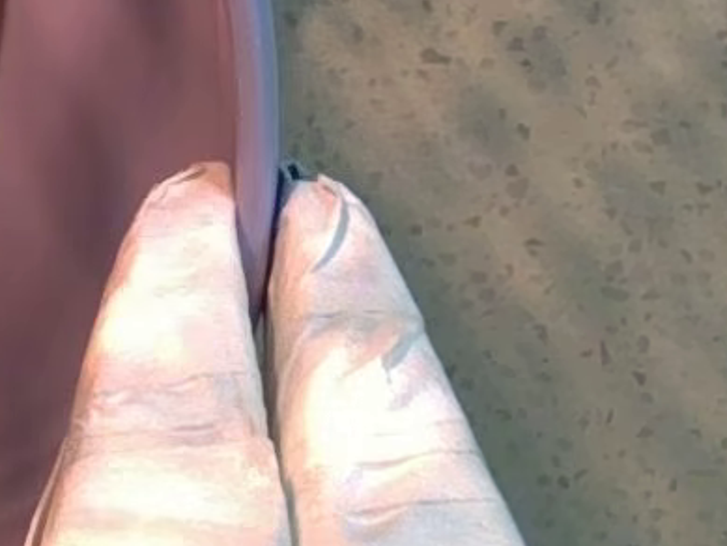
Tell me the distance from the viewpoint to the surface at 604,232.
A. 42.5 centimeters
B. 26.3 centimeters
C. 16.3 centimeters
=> B
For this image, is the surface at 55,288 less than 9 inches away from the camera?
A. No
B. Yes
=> B
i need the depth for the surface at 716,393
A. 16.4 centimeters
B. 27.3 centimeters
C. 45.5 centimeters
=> B
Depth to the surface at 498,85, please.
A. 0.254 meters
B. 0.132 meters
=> A
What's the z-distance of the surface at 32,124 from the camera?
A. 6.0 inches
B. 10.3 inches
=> A
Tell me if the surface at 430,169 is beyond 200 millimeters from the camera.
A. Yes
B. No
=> A
